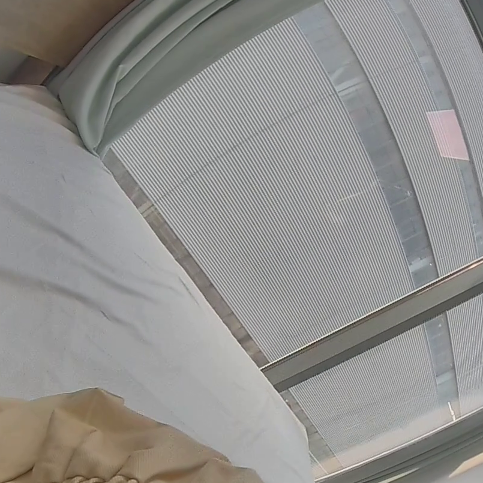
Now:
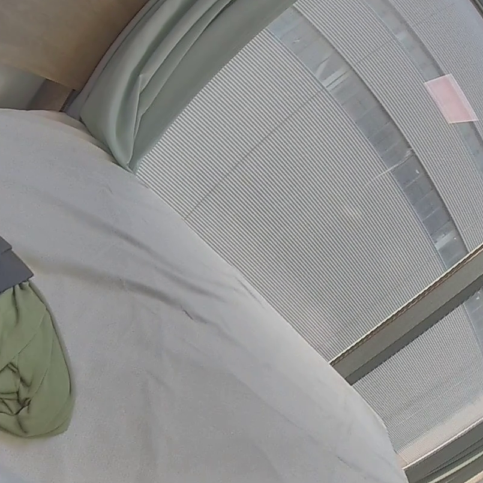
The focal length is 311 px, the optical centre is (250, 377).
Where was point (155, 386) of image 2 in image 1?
[50, 384]
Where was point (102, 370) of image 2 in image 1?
[4, 367]
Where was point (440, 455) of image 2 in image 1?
[358, 471]
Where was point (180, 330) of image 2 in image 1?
[91, 331]
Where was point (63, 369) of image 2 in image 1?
out of view
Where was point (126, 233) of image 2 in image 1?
[65, 229]
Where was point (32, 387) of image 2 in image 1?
out of view
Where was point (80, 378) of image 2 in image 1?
out of view
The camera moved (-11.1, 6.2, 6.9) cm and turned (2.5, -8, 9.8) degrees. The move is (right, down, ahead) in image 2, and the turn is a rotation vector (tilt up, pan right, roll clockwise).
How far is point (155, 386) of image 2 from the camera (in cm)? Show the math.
Match in image 1: (50, 384)
Lens distortion: too large to triangulate
Depth by eye ~ 38.0 cm
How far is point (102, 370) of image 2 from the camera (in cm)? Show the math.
Match in image 1: (4, 367)
Lens distortion: too large to triangulate
Depth by eye ~ 32.6 cm
